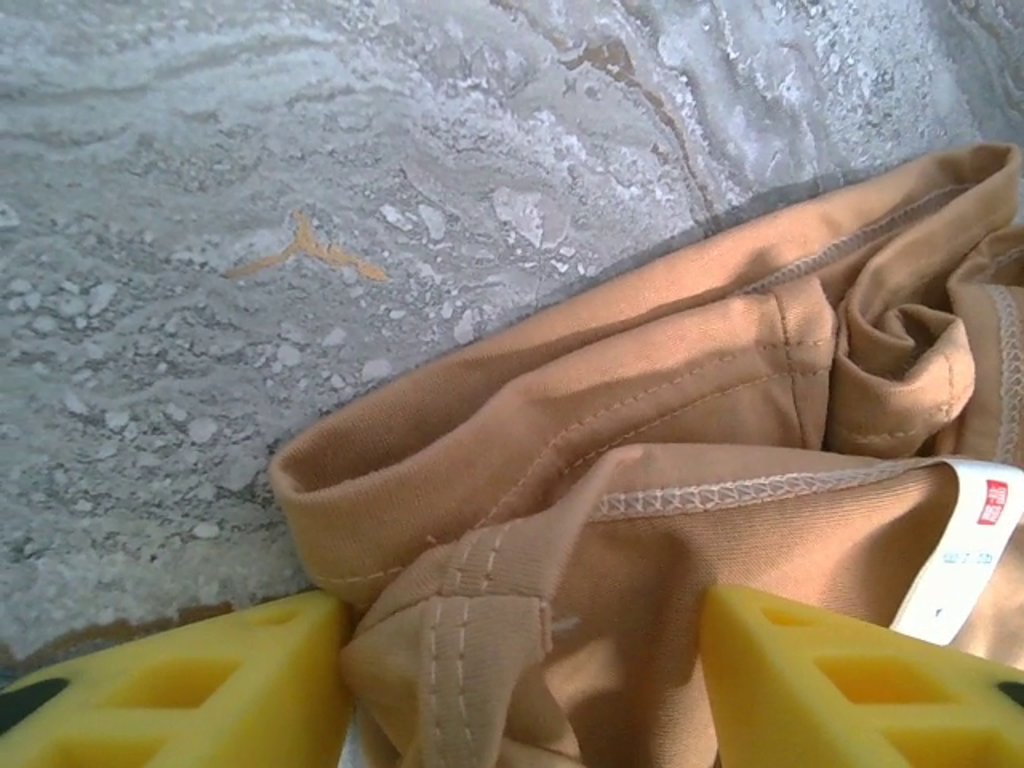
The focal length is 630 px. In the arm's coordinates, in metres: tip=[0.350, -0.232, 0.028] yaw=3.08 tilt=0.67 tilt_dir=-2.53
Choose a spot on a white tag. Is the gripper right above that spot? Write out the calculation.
White tag: pixel (948, 588)
Spot straight below the gripper: (528, 621)
Gap right in the picture ~ 0.060 m
Gap up in the picture ~ 0.002 m
Picture right, in the arm's axes = (cos(yaw), sin(yaw)) = (cos(3.08), sin(3.08)) = (-0.998, 0.062)
Picture up, in the arm's axes = (-sin(yaw), cos(yaw)) = (-0.062, -0.998)
Move = gap right * picture right + gap up * picture up = 0.060 * (-0.998, 0.062) + 0.002 * (-0.062, -0.998) = (-0.060, 0.002) m
Goal = tip + move = (0.350, -0.232) + (-0.060, 0.002) = (0.290, -0.230) m
Length of the move = sqrt((-0.060)**2 + 0.002**2) = 0.060 m
Lined up (within 0.02 m)? 0.060 >= 0.02, so no
